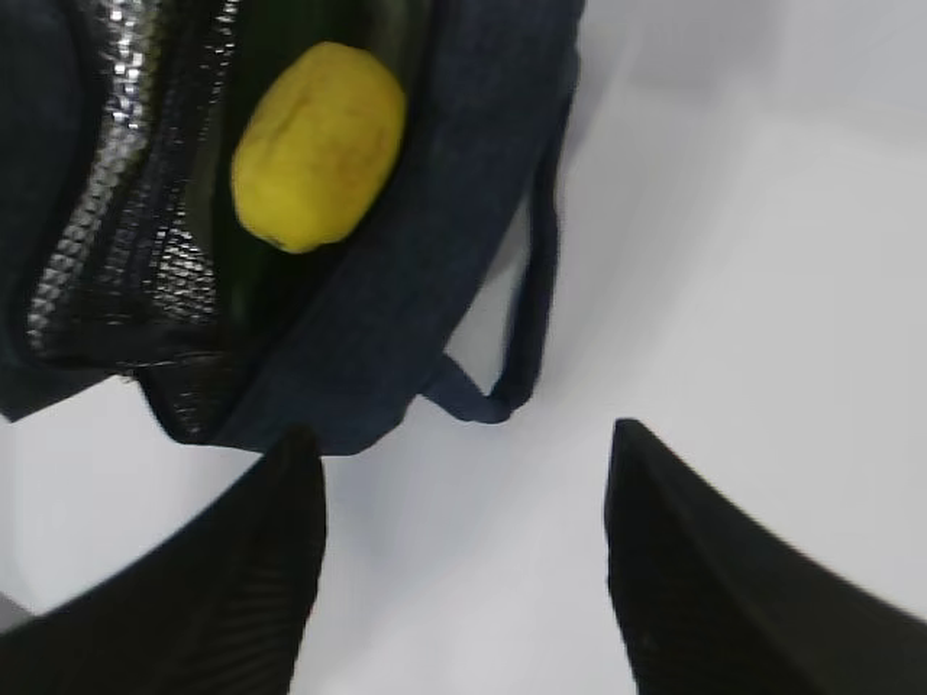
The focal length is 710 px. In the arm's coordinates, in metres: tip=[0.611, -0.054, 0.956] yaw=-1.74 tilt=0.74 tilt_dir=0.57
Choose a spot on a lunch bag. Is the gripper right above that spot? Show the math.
Lunch bag: at (413, 267)
Spot straight below the gripper: (689, 423)
Error right in the image ≈ -0.067 m
Error up in the image ≈ 0.053 m
Image right, in the arm's axes = (cos(yaw), sin(yaw)) = (cos(-1.74), sin(-1.74)) = (-0.168, -0.986)
Image up, in the arm's axes = (-sin(yaw), cos(yaw)) = (0.986, -0.168)
Move = error right · image right + error up · image up = -0.067 · (-0.168, -0.986) + 0.053 · (0.986, -0.168) = (0.064, 0.057) m
Goal = tip + move = (0.611, -0.054) + (0.064, 0.057) = (0.675, 0.003) m
Distance to move = √(0.064² + 0.057²) = 0.086 m
Lined up (within 0.02 m)? 0.086 ≥ 0.02, so no
